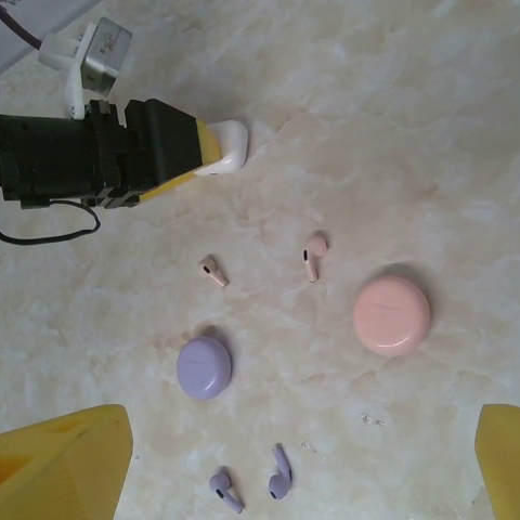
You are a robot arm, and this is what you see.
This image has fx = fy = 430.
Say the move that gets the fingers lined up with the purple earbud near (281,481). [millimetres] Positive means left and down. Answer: 14, 192
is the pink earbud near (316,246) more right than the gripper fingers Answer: Yes
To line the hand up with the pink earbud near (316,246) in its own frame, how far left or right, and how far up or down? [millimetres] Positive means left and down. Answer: -11, 50
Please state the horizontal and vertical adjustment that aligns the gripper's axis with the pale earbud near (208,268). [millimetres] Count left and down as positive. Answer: 76, 83
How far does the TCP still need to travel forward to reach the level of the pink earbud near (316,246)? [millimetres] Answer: 214
